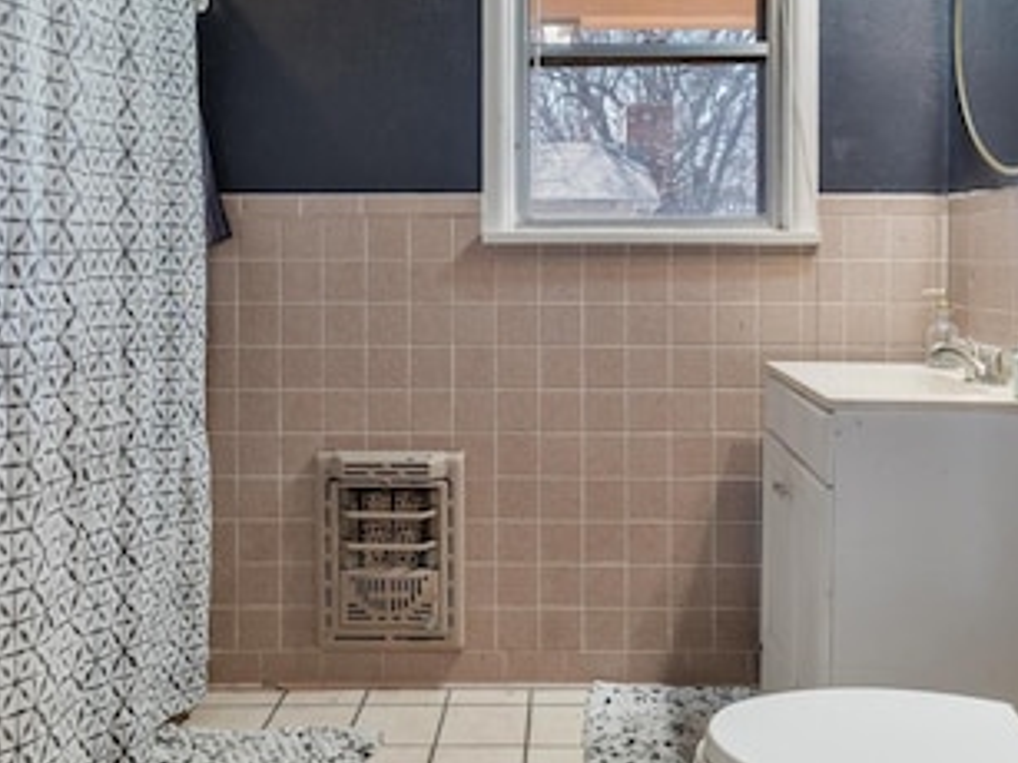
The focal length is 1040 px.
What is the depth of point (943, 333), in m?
2.185
